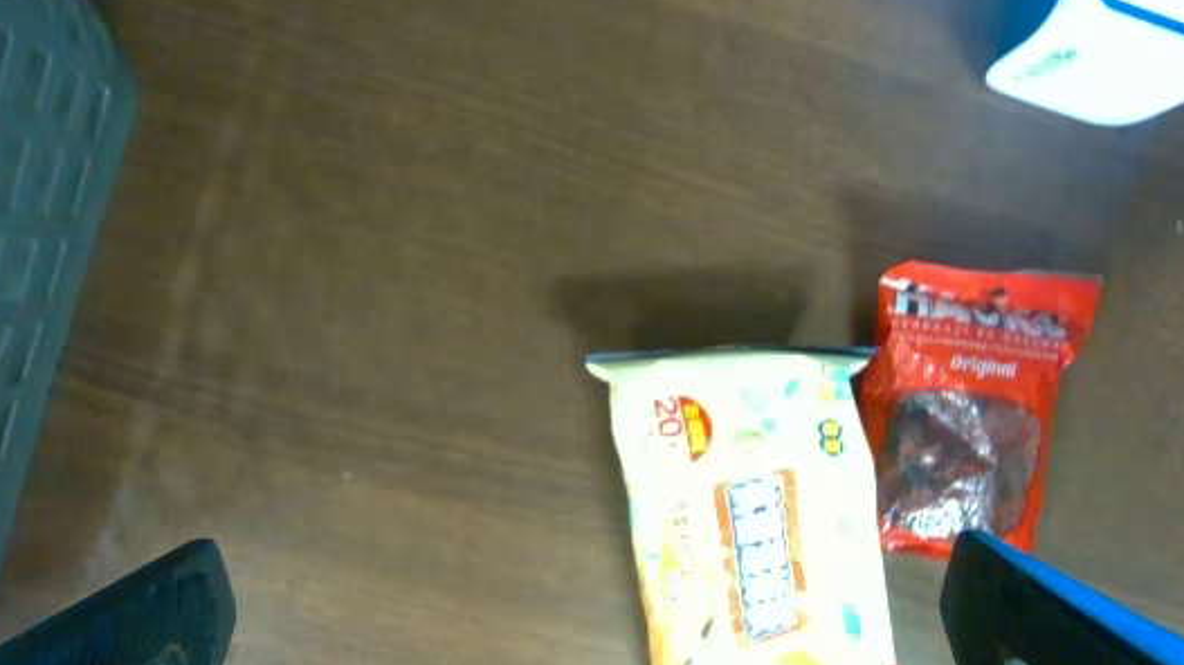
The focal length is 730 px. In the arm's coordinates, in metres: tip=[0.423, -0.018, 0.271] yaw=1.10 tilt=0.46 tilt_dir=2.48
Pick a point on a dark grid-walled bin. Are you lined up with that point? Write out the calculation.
Dark grid-walled bin: at (3, 93)
Spot straight below the gripper: (541, 381)
Offset right in the picture: about -0.180 m
Offset up in the picture: about 0.107 m
Picture right, in the arm's axes = (cos(yaw), sin(yaw)) = (cos(1.10), sin(1.10)) = (0.454, 0.891)
Picture up, in the arm's axes = (-sin(yaw), cos(yaw)) = (-0.891, 0.454)
Move = offset right * picture right + offset up * picture up = -0.180 * (0.454, 0.891) + 0.107 * (-0.891, 0.454) = (-0.177, -0.112) m
Goal = tip + move = (0.423, -0.018) + (-0.177, -0.112) = (0.246, -0.130) m
Distance to move = sqrt((-0.177)^2 + (-0.112)^2) = 0.209 m
Lined up (within 0.02 m)? 0.209 >= 0.02, so no
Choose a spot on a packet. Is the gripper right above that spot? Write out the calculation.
Packet: at (738, 432)
Spot straight below the gripper: (541, 381)
Offset right in the picture: about 0.091 m
Offset up in the picture: about -0.021 m
Picture right, in the arm's axes = (cos(yaw), sin(yaw)) = (cos(1.10), sin(1.10)) = (0.454, 0.891)
Picture up, in the arm's axes = (-sin(yaw), cos(yaw)) = (-0.891, 0.454)
Move = offset right * picture right + offset up * picture up = 0.091 * (0.454, 0.891) + (-0.021) * (-0.891, 0.454) = (0.060, 0.072) m
Goal = tip + move = (0.423, -0.018) + (0.060, 0.072) = (0.483, 0.054) m
Distance to move = sqrt(0.060^2 + 0.072^2) = 0.094 m
Lined up (within 0.02 m)? 0.094 >= 0.02, so no
